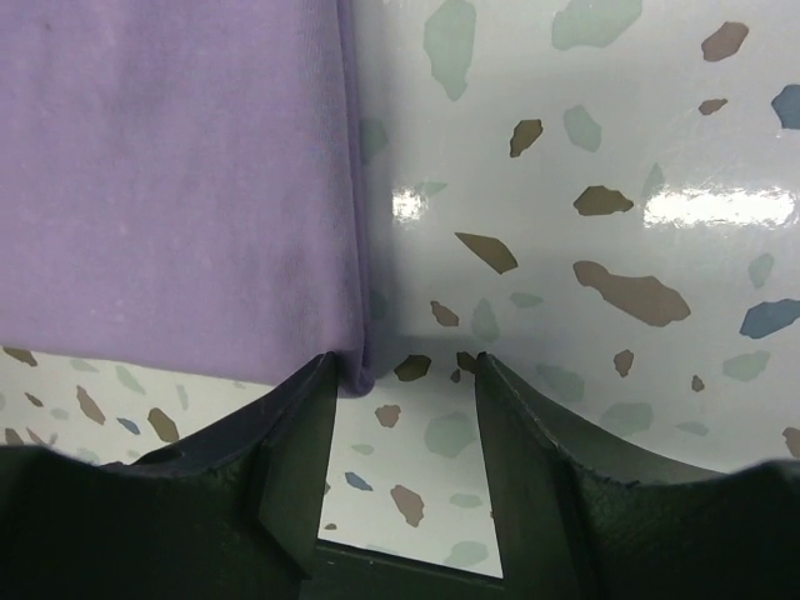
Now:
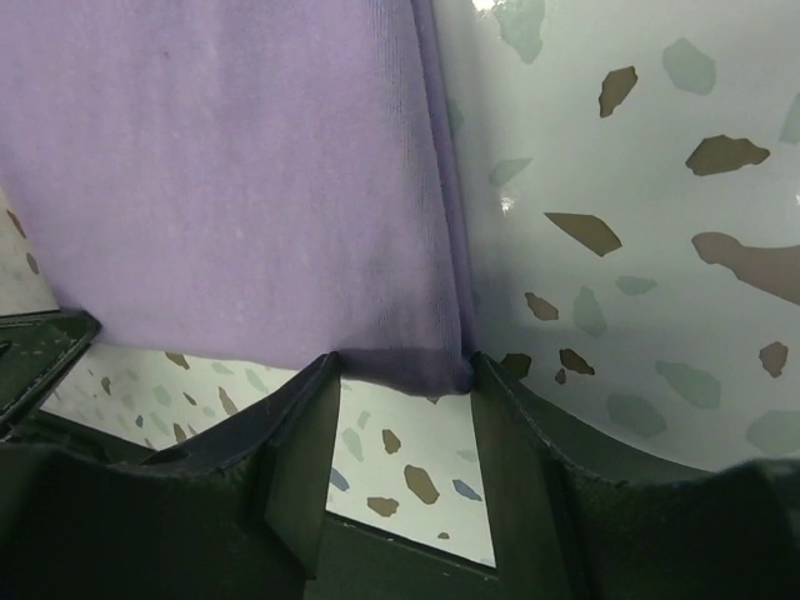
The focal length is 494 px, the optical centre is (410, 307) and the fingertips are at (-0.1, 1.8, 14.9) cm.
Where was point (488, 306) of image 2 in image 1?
[394, 312]
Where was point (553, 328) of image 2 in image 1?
[453, 333]
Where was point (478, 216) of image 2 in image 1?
[393, 231]
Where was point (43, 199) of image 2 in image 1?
out of view
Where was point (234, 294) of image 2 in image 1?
[111, 291]
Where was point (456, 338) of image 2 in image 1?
[360, 341]
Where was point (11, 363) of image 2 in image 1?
out of view
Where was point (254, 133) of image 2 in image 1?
[152, 130]
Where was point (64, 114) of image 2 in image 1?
out of view
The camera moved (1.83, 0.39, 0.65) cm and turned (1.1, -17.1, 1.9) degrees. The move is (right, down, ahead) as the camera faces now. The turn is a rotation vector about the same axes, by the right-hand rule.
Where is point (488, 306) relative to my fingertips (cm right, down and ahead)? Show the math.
In image 1: (394, 312)
Lens distortion: small
Corrected for the turn = (394, 312) rotated by (-1.1, 17.1, -1.9) degrees = (545, 320)
Parallax in x = 545 − 488 = 57 px
Pixels from centre = 545 − 410 = 135 px
Depth = (focal length × move right − pixels from centre × move ahead) ÷ parallax = (494 × 1.83 − 135 × 0.65) ÷ 57 = (904.02 − 87.75) ÷ 57 = 816.27 ÷ 57 = 14.3 cm
Right of the camera = (x − centre x) × depth ÷ focal length = (488 − 410) × 14.3 ÷ 494 = 2.3 cm
Down from the camera = (y − centre y) × depth ÷ focal length = (306 − 307) × 14.3 ÷ 494 = 0.0 cm
Offset = (right, down, depth) − fingertips = (2.3, 0.0, 14.3) − (-0.1, 1.8, 14.9) = (2.4, -1.8, -0.6) cm
Between the fingers? maybe
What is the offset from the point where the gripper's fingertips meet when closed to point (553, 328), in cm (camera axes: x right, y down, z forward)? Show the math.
In image 1: (453, 333)
Lens distortion: small
Corrected for the turn = (453, 333) rotated by (-1.1, 17.1, -1.9) degrees = (612, 341)
Parallax in x = 612 − 553 = 59 px
Pixels from centre = 612 − 410 = 202 px
Depth = (focal length × move right − pixels from centre × move ahead) ÷ parallax = (494 × 1.83 − 202 × 0.65) ÷ 59 = (904.02 − 131.3) ÷ 59 = 772.72 ÷ 59 = 13.1 cm
Right of the camera = (x − centre x) × depth ÷ focal length = (553 − 410) × 13.1 ÷ 494 = 3.8 cm
Down from the camera = (y − centre y) × depth ÷ focal length = (328 − 307) × 13.1 ÷ 494 = 0.6 cm
Offset = (right, down, depth) − fingertips = (3.8, 0.6, 13.1) − (-0.1, 1.8, 14.9) = (3.9, -1.2, -1.8) cm
Between the fingers? no
